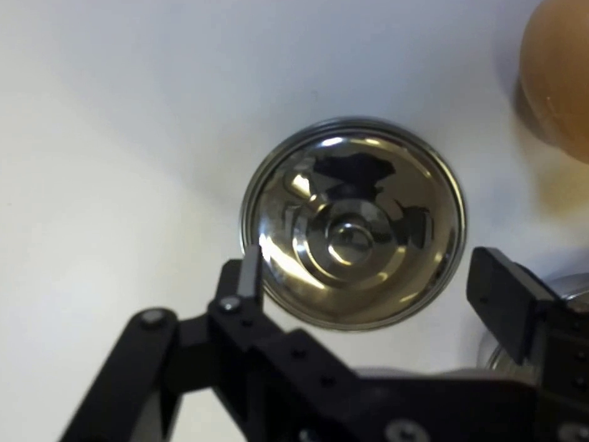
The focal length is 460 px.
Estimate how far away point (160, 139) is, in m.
0.194
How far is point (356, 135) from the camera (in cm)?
18.2
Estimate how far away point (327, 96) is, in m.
0.181
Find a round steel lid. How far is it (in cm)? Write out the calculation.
Pixel: (353, 209)
Edge pixels: (304, 129), (405, 316)
Apparent size = sqrt((405 - 304)^2 + (316 - 129)^2) = 213 px
Real size: about 9.2 cm
Distance = focal length * real size / apparent size = 460 * 9.2 / 213 = 19.9 cm
